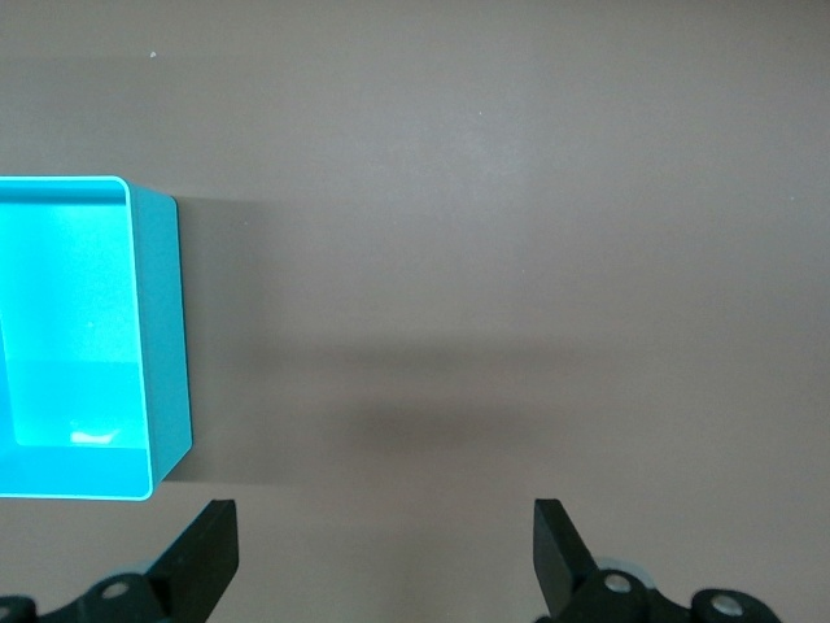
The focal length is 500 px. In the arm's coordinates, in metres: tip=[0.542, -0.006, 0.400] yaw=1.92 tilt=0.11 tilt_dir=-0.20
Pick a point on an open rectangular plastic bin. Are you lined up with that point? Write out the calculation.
Open rectangular plastic bin: pixel (158, 339)
Spot straight below the gripper: (431, 305)
Gap right in the image ≈ -0.280 m
Gap up in the image ≈ -0.021 m
Image right, in the arm's axes = (cos(yaw), sin(yaw)) = (cos(1.92), sin(1.92)) = (-0.342, 0.940)
Image up, in the arm's axes = (-sin(yaw), cos(yaw)) = (-0.940, -0.342)
Move = gap right * image right + gap up * image up = -0.280 * (-0.342, 0.940) + (-0.021) * (-0.940, -0.342) = (0.116, -0.256) m
New position = tip + move = (0.542, -0.006) + (0.116, -0.256) = (0.658, -0.262) m
Length of the move = sqrt(0.116^2 + (-0.256)^2) = 0.281 m
Lined up (within 0.02 m)? 0.281 >= 0.02, so no
